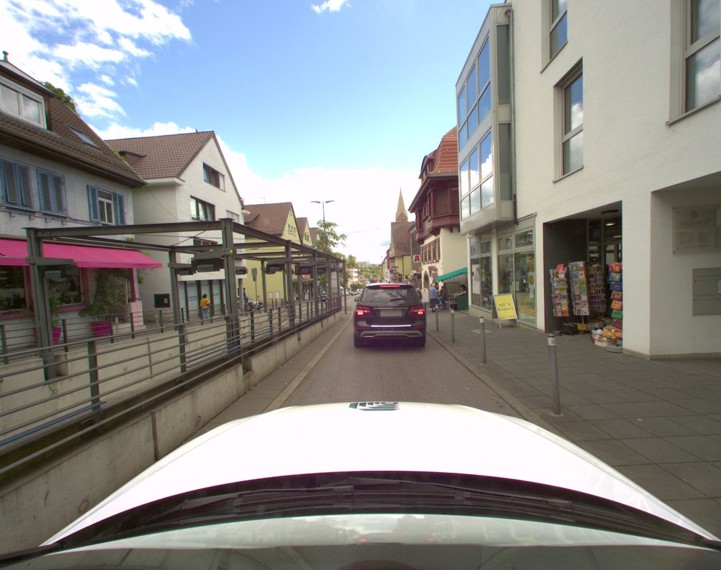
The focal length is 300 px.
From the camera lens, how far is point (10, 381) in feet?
13.8

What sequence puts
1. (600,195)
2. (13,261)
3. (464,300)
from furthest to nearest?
1. (464,300)
2. (13,261)
3. (600,195)

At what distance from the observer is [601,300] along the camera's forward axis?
7.95 m

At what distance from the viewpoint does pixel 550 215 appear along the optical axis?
7.98 metres

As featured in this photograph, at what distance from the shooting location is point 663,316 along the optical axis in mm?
5182

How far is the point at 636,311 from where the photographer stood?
17.8 feet

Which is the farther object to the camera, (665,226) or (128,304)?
(128,304)

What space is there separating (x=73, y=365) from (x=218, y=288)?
754 inches

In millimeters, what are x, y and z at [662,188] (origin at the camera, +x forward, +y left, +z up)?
(4984, -5138, 1609)

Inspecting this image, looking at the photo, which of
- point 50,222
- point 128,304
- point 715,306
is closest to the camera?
point 715,306

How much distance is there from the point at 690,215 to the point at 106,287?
60.0 feet

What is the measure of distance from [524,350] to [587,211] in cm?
351

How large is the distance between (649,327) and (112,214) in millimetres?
19376

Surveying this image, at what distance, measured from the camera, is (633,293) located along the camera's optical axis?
5.48 meters

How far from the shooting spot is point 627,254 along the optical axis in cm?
558

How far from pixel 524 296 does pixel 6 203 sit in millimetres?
17627

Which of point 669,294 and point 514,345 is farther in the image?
point 514,345

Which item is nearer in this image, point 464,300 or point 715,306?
point 715,306

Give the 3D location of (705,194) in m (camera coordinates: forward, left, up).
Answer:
(5.07, -6.01, 1.56)

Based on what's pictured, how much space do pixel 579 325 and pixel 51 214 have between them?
18.1 m

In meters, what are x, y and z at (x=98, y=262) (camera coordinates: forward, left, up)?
(11.97, 10.07, 0.87)

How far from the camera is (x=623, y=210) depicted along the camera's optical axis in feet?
18.4

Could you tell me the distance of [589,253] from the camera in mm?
8305
